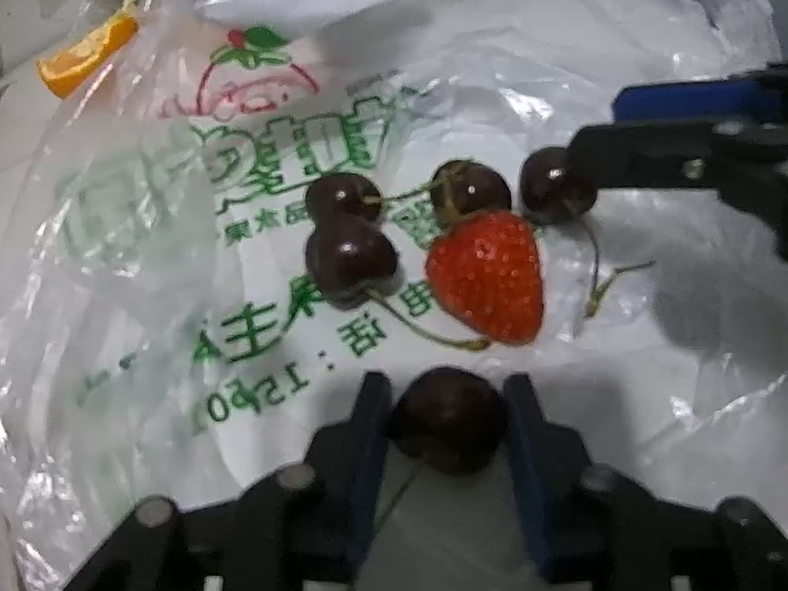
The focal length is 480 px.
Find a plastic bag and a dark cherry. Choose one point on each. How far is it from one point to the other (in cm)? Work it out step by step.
Plastic bag: at (603, 24), depth ≈ 16.9 cm
Dark cherry: at (449, 419), depth ≈ 10.7 cm
Gap in the image plane ≈ 15.0 cm
Depth gap = 16.9 − 10.7 = 6.2 cm
Straight-line distance = √(gap in the image plane² + depth gap²) = √(15.0² + 6.2²) = 16.2 cm
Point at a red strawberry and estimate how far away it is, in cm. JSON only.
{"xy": [488, 275], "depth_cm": 13.0}
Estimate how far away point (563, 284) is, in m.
0.157
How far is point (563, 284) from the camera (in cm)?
15.7
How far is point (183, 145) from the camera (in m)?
0.166
